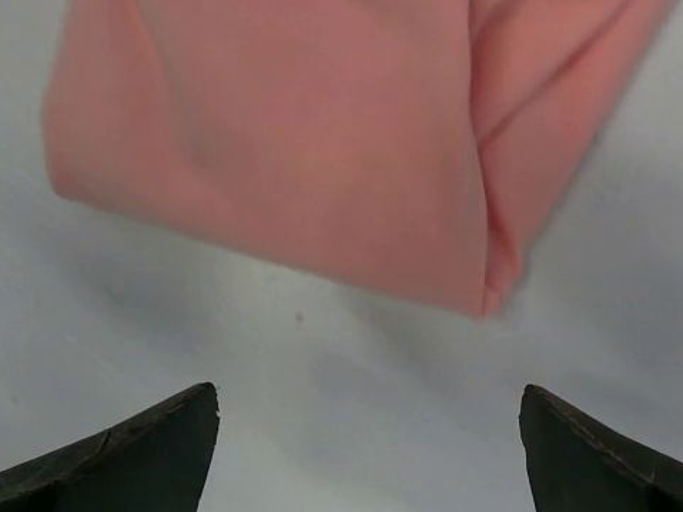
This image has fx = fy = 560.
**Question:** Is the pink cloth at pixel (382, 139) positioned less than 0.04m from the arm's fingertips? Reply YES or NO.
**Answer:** NO

